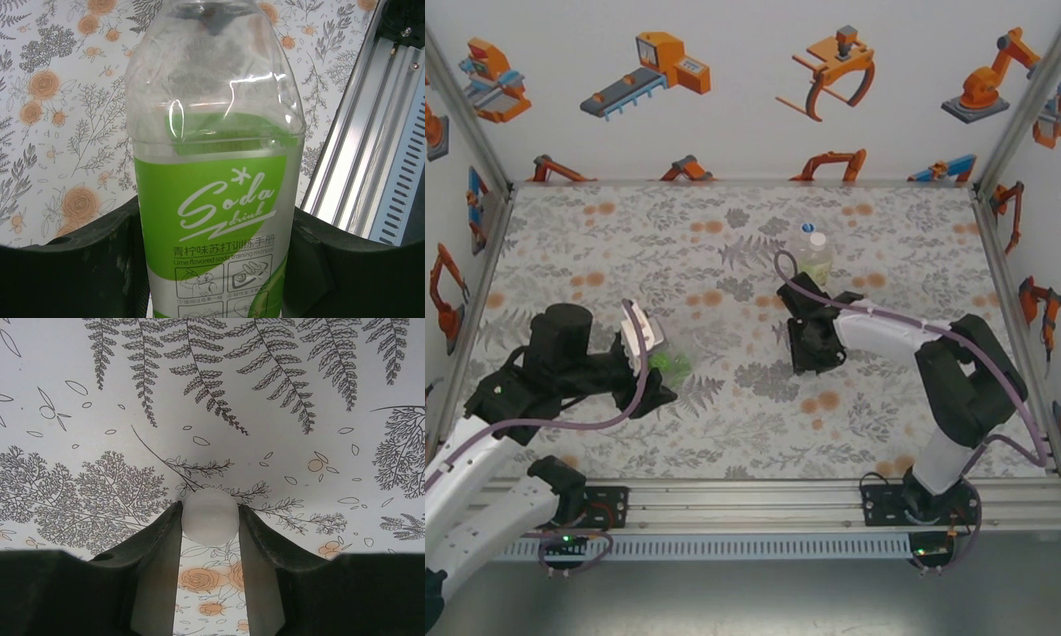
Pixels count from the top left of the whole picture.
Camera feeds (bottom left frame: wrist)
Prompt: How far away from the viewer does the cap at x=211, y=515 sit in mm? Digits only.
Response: 137

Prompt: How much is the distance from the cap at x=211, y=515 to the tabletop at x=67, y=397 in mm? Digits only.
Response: 88

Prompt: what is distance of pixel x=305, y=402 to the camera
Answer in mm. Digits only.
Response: 114

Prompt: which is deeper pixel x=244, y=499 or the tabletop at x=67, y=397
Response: pixel x=244, y=499

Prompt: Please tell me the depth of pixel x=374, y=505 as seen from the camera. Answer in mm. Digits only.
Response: 144

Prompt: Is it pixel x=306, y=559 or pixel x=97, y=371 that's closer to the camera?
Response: pixel x=306, y=559

